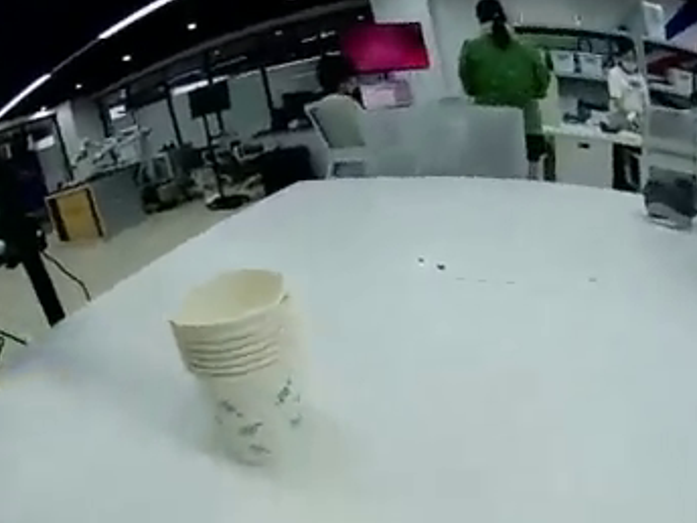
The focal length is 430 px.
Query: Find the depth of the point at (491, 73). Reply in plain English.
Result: The depth is 2.04 meters.
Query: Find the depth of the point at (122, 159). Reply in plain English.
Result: The depth is 4.86 meters.
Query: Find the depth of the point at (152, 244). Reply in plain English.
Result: The depth is 3.70 meters.
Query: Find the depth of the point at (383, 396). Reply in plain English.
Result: The depth is 0.32 meters.
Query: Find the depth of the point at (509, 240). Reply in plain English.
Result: The depth is 0.63 meters.
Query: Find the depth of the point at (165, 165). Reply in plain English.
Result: The depth is 5.12 meters.
